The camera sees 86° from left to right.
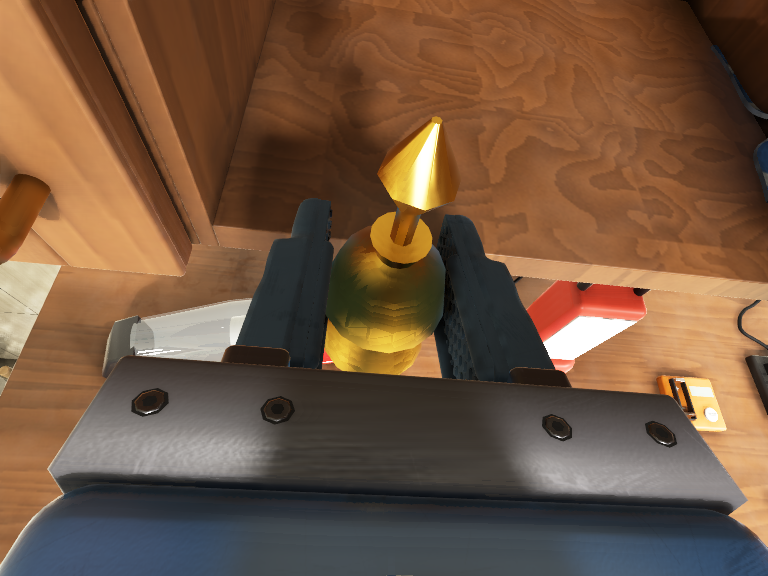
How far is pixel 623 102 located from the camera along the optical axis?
0.279m

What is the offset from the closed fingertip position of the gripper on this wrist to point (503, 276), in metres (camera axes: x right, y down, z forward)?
(0.034, 0.014, -0.036)

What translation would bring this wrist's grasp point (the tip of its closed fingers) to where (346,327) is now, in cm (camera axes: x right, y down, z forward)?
(-1.1, 2.9, -3.2)

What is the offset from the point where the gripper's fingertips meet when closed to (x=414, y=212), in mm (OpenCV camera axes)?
(7, 2, -66)

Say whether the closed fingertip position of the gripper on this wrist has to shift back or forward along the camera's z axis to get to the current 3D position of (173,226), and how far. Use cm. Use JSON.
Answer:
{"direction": "forward", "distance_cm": 2.1}

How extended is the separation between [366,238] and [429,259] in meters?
0.018

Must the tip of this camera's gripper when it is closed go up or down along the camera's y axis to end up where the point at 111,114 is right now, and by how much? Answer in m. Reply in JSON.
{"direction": "up", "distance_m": 0.034}

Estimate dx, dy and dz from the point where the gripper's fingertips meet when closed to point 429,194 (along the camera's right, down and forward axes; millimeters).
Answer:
(9, -1, -73)

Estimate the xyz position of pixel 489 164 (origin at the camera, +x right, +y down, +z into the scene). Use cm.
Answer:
(6.0, -7.0, 23.3)

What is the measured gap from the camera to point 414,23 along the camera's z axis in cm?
28.8

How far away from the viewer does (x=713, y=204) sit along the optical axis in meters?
0.243

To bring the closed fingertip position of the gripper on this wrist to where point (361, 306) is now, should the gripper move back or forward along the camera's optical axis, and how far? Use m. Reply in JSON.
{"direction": "back", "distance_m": 0.041}

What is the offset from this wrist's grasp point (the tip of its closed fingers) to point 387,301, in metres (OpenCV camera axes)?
(0.001, 0.021, -0.043)

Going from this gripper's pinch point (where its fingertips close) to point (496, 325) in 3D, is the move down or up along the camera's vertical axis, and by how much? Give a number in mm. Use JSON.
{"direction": "down", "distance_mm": 26}

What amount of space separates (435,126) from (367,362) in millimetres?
94

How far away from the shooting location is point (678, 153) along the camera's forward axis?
0.261 m

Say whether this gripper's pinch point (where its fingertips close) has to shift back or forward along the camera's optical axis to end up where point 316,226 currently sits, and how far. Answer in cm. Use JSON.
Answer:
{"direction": "back", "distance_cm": 2.7}

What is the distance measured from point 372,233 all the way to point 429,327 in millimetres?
36

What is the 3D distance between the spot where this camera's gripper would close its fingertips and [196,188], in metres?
0.080

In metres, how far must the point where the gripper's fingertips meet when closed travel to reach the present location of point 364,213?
0.056
